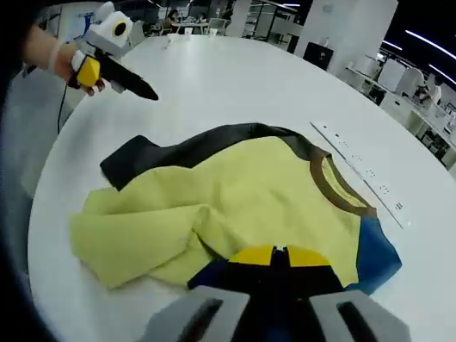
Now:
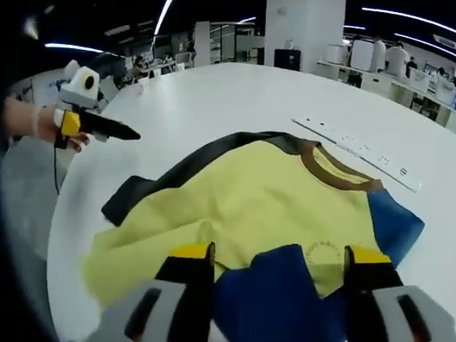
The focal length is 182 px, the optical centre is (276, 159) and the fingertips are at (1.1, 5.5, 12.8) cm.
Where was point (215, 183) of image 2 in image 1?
[224, 171]
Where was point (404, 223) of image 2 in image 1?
[385, 258]
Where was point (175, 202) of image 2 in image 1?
[181, 182]
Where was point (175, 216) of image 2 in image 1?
[176, 195]
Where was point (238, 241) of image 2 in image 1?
[233, 234]
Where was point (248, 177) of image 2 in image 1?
[256, 172]
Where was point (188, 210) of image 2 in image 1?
[191, 192]
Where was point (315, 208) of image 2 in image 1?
[311, 220]
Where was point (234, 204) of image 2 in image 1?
[237, 197]
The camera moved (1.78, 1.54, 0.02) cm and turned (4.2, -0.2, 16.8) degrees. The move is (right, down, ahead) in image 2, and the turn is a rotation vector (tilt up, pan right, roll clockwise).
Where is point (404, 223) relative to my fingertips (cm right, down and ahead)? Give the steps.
Match in image 1: (385, 258)
Lens distortion: too large to triangulate
Depth by eye ~ 15.3 cm
Right of the camera ~ 14.0 cm
Down from the camera ~ 6.9 cm
Offset = (right, down, depth) - fingertips = (14.0, 6.9, 15.3) - (1.1, 5.5, 12.8) = (12.9, 1.4, 2.5) cm
If I closed now, would that point be between the fingertips? no
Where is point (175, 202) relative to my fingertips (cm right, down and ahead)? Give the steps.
Match in image 1: (181, 182)
Lens distortion: significant, but it mostly cancels in the depth
Corrected for the turn = (181, 182) rotated by (-4.2, 0.2, -16.8) degrees = (193, 222)
Parallax in y = 222 - 202 = 20 px
Pixels from centre = 222 - 159 = 63 px
Depth = (focal length * move down - pixels from centre * move ahead) / parallax = (182 * 1.54 - 63 * 0.02) / 20 = (280.28 - 1.26) / 20 = 279.02 / 20 = 14.0 cm
Right of the camera ~ -8.9 cm
Down from the camera ~ 3.8 cm
Offset = (right, down, depth) - fingertips = (-8.9, 3.8, 14.0) - (1.1, 5.5, 12.8) = (-10.0, -1.7, 1.2) cm
If I closed now, would that point be between the fingertips? no
